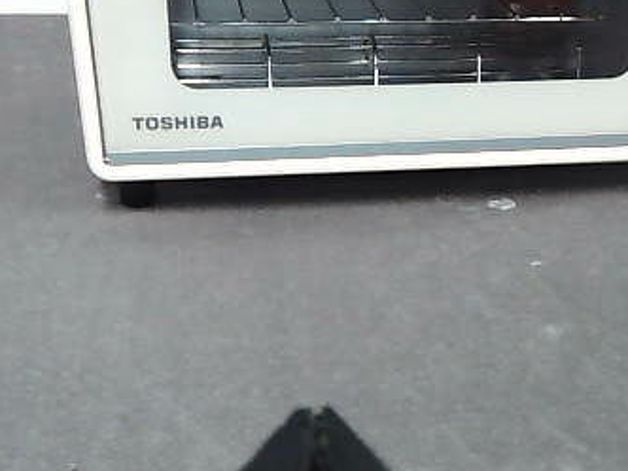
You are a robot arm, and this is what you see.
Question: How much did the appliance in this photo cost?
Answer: The photo does not reveal what the appliance cost.

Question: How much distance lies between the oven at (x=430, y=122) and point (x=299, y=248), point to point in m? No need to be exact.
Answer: 0.09 m

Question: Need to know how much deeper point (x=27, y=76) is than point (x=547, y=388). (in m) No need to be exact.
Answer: 0.27 m

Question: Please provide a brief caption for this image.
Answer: White countertop oven on grey surface

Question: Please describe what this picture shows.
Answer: The picture shows the lower part of a white Toshiba toaster oven with a wire rack behind its window, standing on a grey surface, with a dark gripper tip visible at the bottom edge.

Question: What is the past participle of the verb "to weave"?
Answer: Woven

